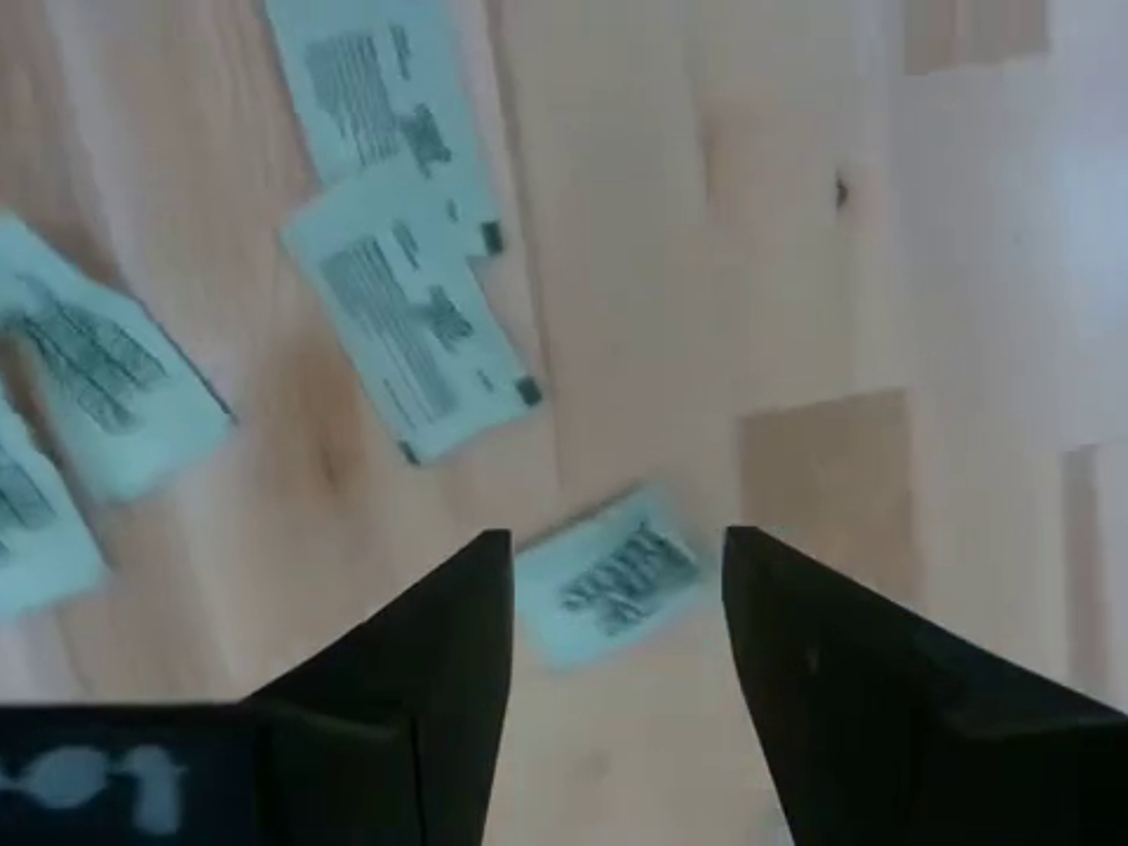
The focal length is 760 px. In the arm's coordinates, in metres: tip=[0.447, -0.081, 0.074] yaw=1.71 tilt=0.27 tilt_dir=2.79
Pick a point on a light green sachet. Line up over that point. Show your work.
Light green sachet: at (17, 551)
Where the gripper would land: (560, 476)
Error right in the image ≈ -0.123 m
Error up in the image ≈ -0.013 m
Image right, in the arm's axes = (cos(yaw), sin(yaw)) = (cos(1.71), sin(1.71)) = (-0.139, 0.990)
Image up, in the arm's axes = (-sin(yaw), cos(yaw)) = (-0.990, -0.139)
Move = error right × image right + error up × image up = -0.123 × (-0.139, 0.990) + (-0.013) × (-0.990, -0.139) = (0.030, -0.120) m
Target = tip + move = (0.447, -0.081) + (0.030, -0.120) = (0.477, -0.201) m
Length of the move = √(0.030² + (-0.120)²) = 0.124 m
Lined up before moving (within 0.02 m)? 0.124 ≥ 0.02, so no
